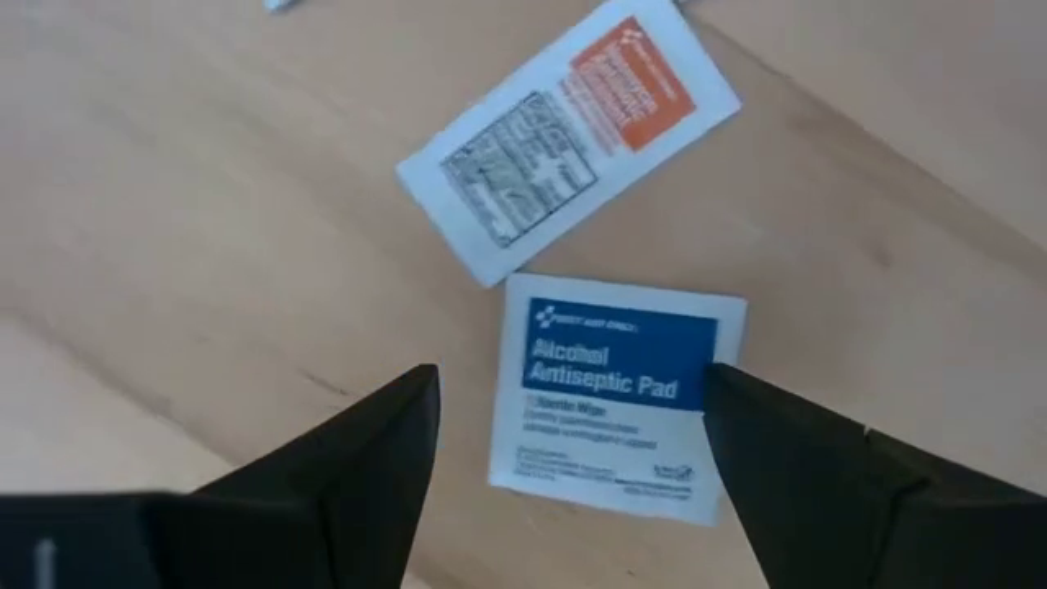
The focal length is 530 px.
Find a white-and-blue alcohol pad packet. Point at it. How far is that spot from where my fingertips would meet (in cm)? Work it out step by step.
Where the fingertips would meet: pixel (576, 392), depth ≈ 11.0 cm
White-and-blue alcohol pad packet: pixel (614, 401), depth ≈ 11.6 cm
Ahead = object depth − fingertip depth = 11.6 − 11.0 = 0.6 cm
Right of the fingertips ≈ 0.9 cm
Down from the fingertips ≈ 0.3 cm
Distance = √(ahead² + right² + down²) = √(0.6² + 0.9² + 0.3²) = 1.1 cm
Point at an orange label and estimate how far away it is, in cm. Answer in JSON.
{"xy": [632, 82], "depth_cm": 10.5}
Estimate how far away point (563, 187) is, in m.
0.11
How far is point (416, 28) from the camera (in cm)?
10.7
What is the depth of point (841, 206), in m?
0.10
